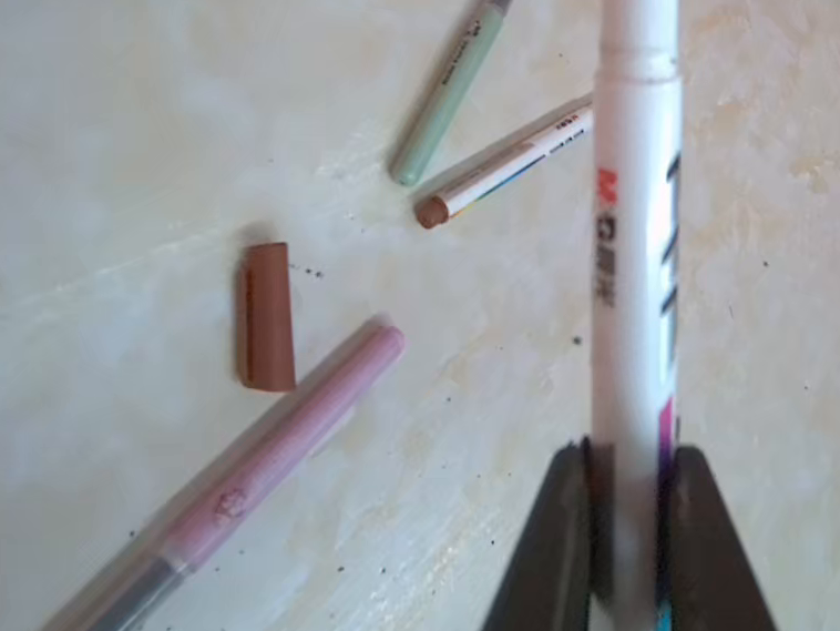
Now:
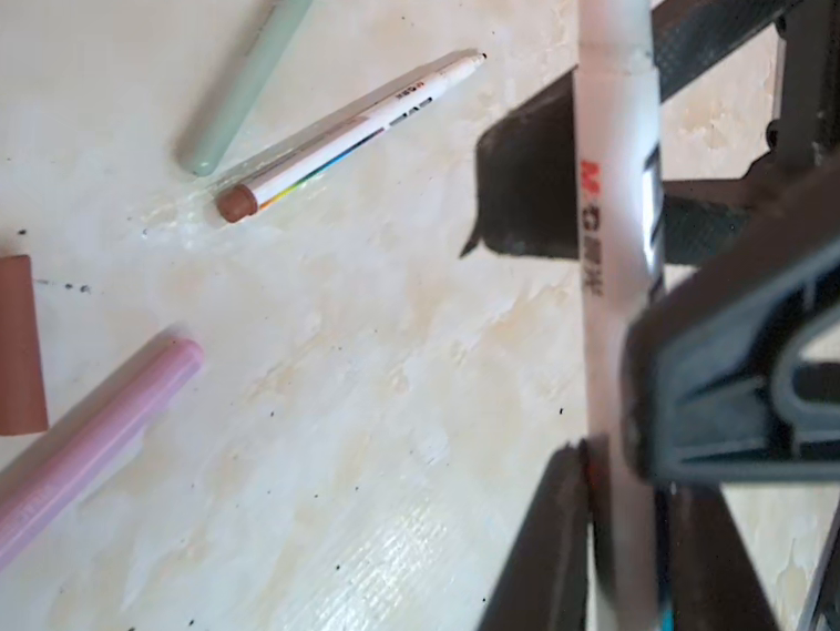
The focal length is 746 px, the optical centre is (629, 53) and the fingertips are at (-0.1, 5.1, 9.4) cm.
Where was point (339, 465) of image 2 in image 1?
[497, 451]
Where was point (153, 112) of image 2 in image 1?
[373, 128]
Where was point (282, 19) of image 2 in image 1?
[472, 53]
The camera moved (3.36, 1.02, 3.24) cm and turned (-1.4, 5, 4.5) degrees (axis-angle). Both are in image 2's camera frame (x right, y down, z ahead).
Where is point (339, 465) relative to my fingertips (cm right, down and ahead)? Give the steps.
Same point in image 1: (497, 451)
Lens distortion: small
Without the rotation = (497, 451) rotated by (1.4, -5, -4.5) degrees = (462, 446)
Shift in x = 462 - 339 = 123 px
Pixels from centre = 462 - 629 = -167 px
Depth = (focal length * move right - pixels from centre * move ahead) / shift = (746 * 3.36 - (-167) * 3.24) / 123 = (2506.56 - (-541.08)) / 123 = 3047.64 / 123 = 24.8 cm
Right of the camera ~ -9.6 cm
Down from the camera ~ 12.8 cm
Offset = (right, down, depth) - fingertips = (-9.6, 12.8, 24.8) - (-0.1, 5.1, 9.4) = (-9.5, 7.7, 15.4) cm
Between the fingers? no
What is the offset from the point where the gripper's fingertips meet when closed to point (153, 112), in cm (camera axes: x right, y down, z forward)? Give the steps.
Same point in image 1: (373, 128)
Lens distortion: small
Without the rotation = (373, 128) rotated by (1.4, -5, -4.5) degrees = (305, 135)
Shift in x = 305 - 153 = 152 px
Pixels from centre = 305 - 629 = -324 px
Depth = (focal length * move right - pixels from centre * move ahead) / shift = (746 * 3.36 - (-324) * 3.24) / 152 = (2506.56 - (-1049.76)) / 152 = 3556.32 / 152 = 23.4 cm
Right of the camera ~ -14.9 cm
Down from the camera ~ 1.7 cm
Offset = (right, down, depth) - fingertips = (-14.9, 1.7, 23.4) - (-0.1, 5.1, 9.4) = (-14.8, -3.4, 14.0) cm
Between the fingers? no
